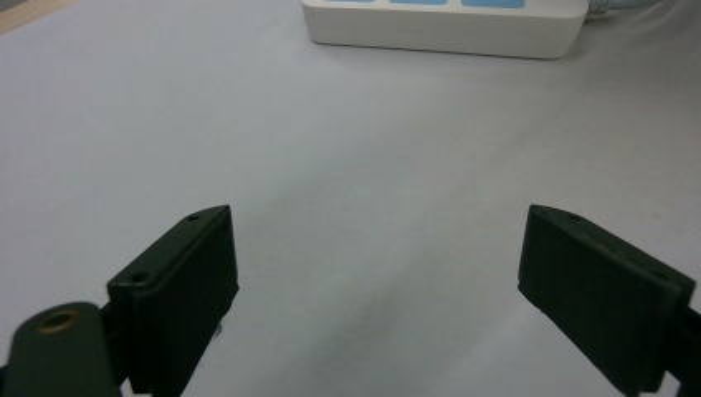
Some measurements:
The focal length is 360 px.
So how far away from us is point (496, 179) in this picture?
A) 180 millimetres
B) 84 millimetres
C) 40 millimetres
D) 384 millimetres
A
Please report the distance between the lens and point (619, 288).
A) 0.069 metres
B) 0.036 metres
A
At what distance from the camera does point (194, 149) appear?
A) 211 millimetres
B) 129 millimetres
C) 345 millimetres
A
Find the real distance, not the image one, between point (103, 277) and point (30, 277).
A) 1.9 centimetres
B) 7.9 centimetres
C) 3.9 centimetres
C
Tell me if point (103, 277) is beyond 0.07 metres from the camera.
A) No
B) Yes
B
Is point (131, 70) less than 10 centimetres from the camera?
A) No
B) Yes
A
